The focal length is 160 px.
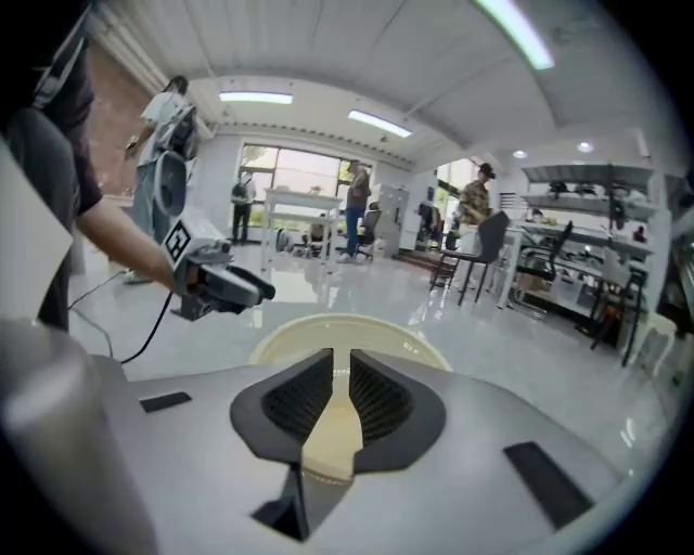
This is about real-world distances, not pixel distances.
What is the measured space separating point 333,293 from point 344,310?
29.1cm

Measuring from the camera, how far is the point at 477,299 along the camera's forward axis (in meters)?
1.34

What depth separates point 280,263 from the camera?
1974mm

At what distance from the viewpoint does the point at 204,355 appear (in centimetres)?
41.4

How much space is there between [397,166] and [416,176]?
794 mm

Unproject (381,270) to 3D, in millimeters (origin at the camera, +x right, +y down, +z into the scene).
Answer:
(555, -4, 2383)

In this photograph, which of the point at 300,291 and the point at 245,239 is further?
the point at 245,239

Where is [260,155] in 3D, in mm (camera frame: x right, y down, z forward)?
(-2174, -3028, 3504)

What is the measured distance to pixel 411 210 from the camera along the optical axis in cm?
457.3

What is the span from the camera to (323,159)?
4012 mm

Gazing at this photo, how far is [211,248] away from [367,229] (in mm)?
3114

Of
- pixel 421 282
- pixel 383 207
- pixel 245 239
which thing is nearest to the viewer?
pixel 421 282

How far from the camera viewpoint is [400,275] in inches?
85.75

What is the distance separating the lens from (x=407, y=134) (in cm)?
248.9

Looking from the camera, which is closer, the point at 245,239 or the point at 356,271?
the point at 356,271

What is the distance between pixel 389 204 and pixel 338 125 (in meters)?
2.33

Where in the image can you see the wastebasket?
[357, 324]

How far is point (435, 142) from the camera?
293.7 cm
